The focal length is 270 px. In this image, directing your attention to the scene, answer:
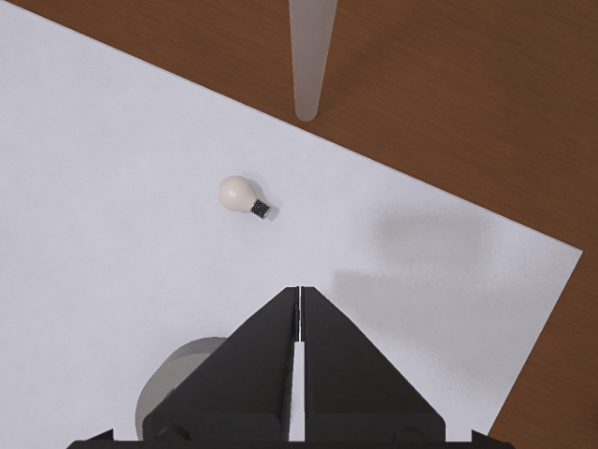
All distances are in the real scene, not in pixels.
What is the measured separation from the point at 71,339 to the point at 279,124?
245 mm

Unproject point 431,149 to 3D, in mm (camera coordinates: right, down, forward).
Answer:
(547, -311, 1116)

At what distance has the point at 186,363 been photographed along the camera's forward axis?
20.0cm

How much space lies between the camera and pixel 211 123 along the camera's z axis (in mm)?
208

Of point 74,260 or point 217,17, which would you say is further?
point 217,17

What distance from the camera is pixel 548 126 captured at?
1.106 metres

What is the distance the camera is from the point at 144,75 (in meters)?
0.205

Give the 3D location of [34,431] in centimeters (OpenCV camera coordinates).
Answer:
(-22.7, 17.7, 23.1)

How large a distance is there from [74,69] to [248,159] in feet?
0.484

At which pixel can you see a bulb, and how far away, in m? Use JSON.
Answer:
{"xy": [241, 196], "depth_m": 0.188}

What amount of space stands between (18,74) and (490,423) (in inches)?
18.51

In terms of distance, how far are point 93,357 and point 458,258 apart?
31.0 centimetres

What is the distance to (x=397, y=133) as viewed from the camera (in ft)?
3.647

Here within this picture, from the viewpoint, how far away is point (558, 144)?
111.2cm

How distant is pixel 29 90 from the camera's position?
0.679 feet

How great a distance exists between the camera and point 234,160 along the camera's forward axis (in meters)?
0.210

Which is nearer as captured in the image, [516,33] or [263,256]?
[263,256]

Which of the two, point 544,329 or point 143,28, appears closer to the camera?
point 143,28
